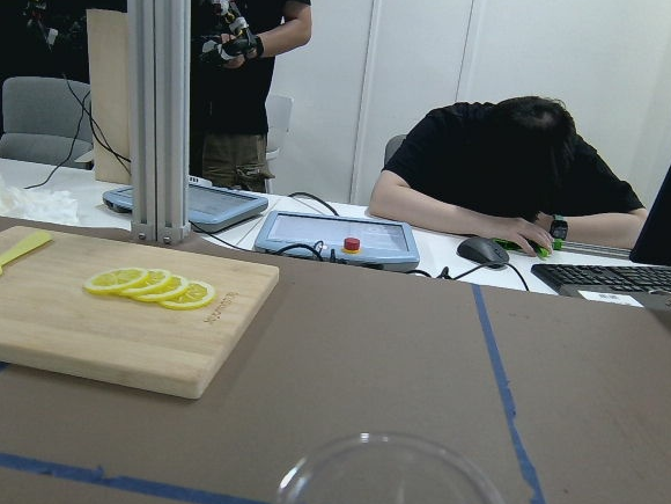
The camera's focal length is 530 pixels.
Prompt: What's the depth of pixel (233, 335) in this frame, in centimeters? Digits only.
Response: 45.9

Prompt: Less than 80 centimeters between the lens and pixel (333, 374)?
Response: Yes.

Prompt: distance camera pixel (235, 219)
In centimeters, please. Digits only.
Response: 109.3

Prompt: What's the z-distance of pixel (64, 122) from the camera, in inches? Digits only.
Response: 93.4

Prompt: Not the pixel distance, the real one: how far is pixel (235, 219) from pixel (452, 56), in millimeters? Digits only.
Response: 1650

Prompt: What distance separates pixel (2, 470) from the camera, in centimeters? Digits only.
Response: 31.6

